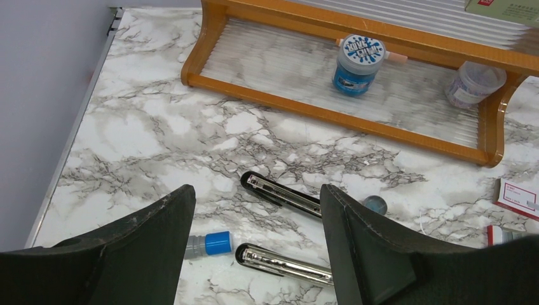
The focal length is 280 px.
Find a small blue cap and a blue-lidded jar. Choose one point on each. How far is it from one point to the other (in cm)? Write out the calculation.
Small blue cap: at (218, 241), depth ≈ 34.8 cm
Blue-lidded jar: at (361, 52), depth ≈ 39.6 cm
Gap in the image plane ≈ 32.5 cm
Depth gap = 39.6 - 34.8 = 4.8 cm
Straight-line distance = √(gap in the image plane² + depth gap²) = √(32.5² + 4.8²) = 32.9 cm
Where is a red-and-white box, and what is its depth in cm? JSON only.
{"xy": [517, 198], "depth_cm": 38.3}
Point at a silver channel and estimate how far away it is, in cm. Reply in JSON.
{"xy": [260, 258], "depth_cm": 33.8}
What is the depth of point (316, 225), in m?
0.380
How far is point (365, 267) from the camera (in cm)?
8.4
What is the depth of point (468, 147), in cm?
41.9
